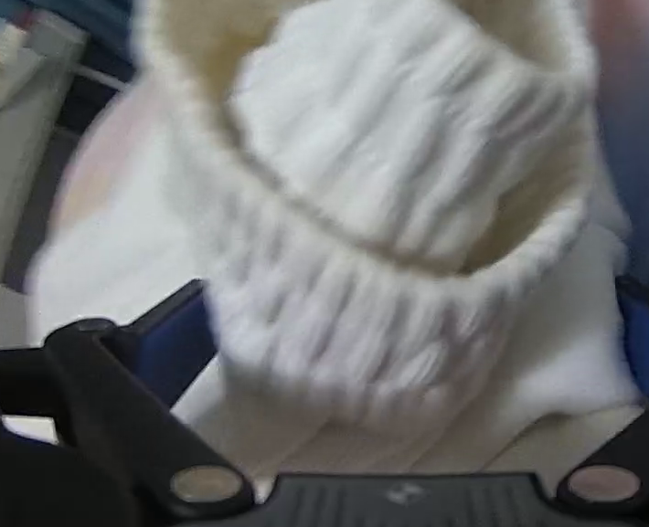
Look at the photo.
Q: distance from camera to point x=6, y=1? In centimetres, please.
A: Roughly 183.8 cm from the viewpoint.
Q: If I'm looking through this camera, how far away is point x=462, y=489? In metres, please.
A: It's roughly 0.063 m from the lens.
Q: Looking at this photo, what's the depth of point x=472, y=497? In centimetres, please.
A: 6.2 cm or so.
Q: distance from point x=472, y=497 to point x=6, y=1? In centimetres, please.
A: Around 219.0 cm, point to point.
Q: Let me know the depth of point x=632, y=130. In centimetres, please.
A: Maybe 19.1 cm.
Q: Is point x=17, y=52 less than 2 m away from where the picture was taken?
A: yes
